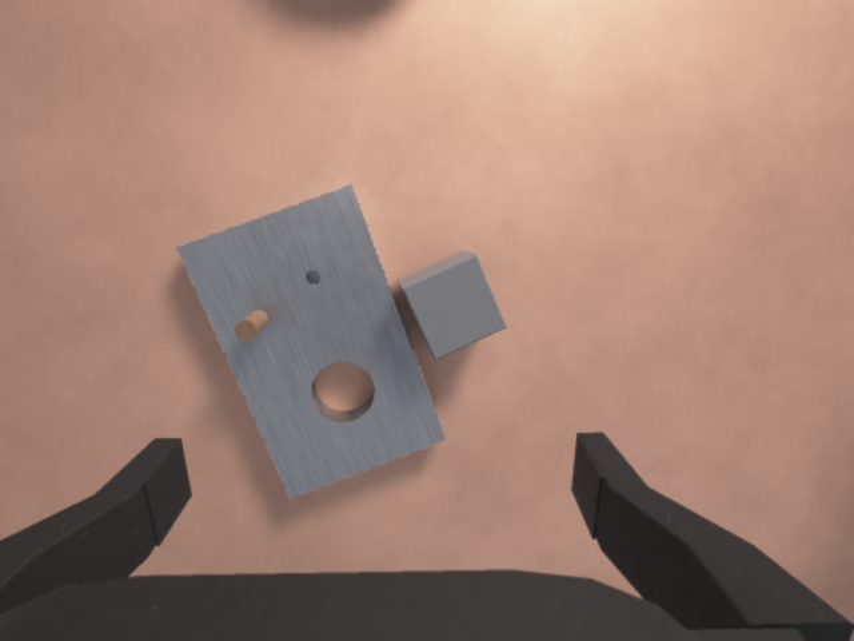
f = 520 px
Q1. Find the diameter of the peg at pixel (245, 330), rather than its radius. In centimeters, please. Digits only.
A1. 0.9

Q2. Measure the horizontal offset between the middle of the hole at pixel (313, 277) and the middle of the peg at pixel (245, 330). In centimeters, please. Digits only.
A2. 3.2

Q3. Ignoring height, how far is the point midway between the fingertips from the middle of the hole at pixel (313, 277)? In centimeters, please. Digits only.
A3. 3.9

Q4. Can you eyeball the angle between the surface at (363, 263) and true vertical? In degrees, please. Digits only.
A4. 90

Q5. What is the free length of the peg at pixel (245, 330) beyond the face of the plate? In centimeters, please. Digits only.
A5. 2.7

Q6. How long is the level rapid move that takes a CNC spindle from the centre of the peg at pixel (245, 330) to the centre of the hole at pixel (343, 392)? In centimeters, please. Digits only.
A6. 5.3

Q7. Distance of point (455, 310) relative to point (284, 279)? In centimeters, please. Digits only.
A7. 8.1

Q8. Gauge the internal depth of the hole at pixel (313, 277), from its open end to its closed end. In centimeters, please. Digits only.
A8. 0.9

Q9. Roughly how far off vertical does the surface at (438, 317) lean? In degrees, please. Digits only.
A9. 90

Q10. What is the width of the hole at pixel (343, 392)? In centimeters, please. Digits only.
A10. 3.1

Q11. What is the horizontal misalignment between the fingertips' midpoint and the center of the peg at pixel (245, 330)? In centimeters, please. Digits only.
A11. 5.5

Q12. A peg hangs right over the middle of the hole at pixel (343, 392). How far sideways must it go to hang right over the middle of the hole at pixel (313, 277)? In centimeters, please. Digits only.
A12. 5.8

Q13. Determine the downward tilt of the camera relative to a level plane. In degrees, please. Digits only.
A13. 78

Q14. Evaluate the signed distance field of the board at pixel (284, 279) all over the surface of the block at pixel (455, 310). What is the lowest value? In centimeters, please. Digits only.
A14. 0.5

